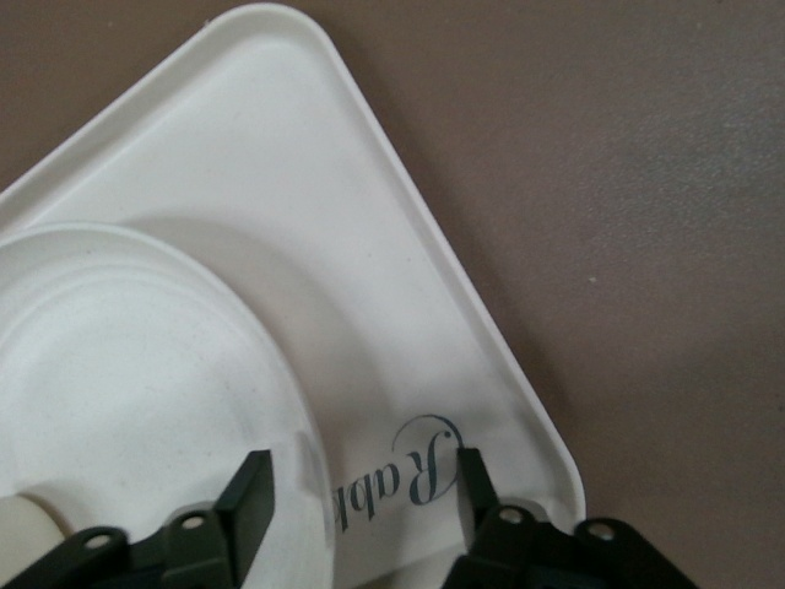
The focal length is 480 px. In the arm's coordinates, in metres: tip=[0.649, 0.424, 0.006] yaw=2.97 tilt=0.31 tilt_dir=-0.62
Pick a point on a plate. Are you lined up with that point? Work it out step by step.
Plate: at (142, 379)
Where the gripper would land: (364, 469)
Offset right in the image ~ -0.085 m
Offset up in the image ~ 0.029 m
Image right, in the arm's axes = (cos(yaw), sin(yaw)) = (cos(2.97), sin(2.97)) = (-0.985, 0.171)
Image up, in the arm's axes = (-sin(yaw), cos(yaw)) = (-0.171, -0.985)
Move = offset right * image right + offset up * image up = -0.085 * (-0.985, 0.171) + 0.029 * (-0.171, -0.985) = (0.079, -0.043) m
Target = tip + move = (0.649, 0.424) + (0.079, -0.043) = (0.728, 0.381) m
Distance to move = sqrt(0.079**2 + (-0.043)**2) = 0.090 m
Lined up (within 0.02 m)? 0.090 >= 0.02, so no
